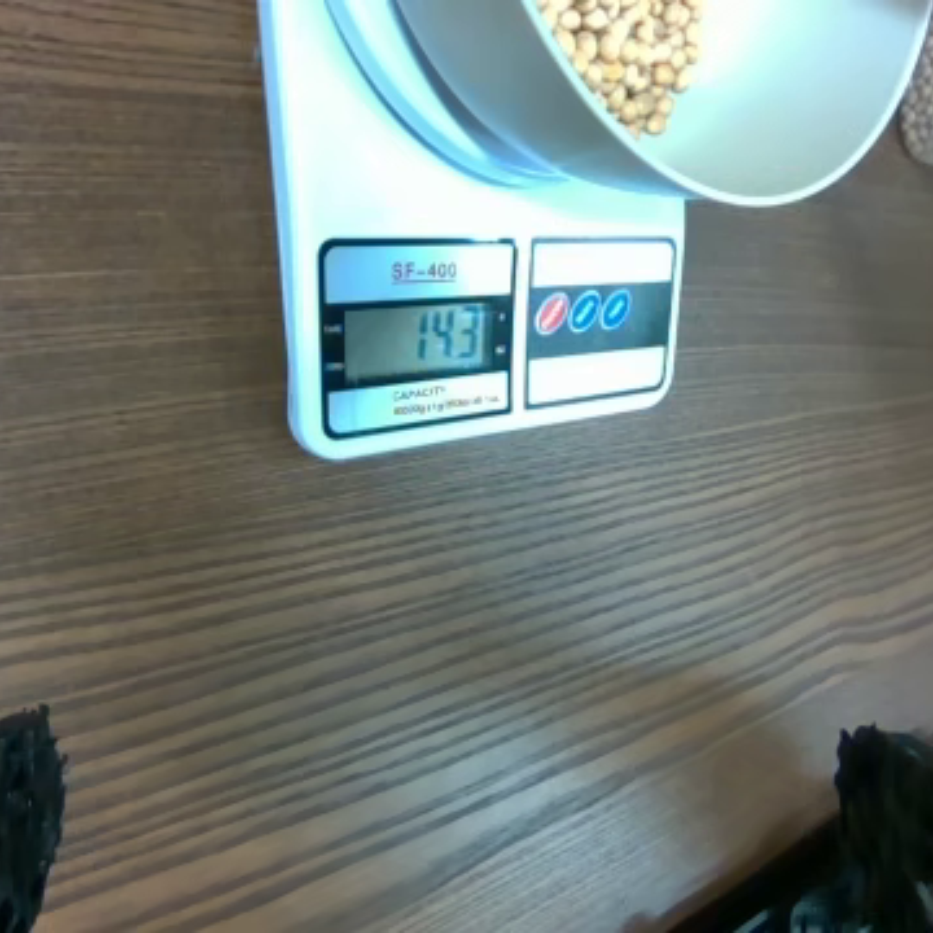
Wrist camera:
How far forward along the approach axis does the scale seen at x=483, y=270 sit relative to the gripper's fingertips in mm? 185 mm
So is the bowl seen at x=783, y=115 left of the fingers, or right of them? Right
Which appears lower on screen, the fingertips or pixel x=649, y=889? Pixel x=649, y=889
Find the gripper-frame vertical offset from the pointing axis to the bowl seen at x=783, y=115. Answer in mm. 58 mm up
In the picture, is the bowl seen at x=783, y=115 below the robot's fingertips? No
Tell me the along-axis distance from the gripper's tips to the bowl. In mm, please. 192 mm
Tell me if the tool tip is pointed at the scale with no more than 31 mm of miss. Yes
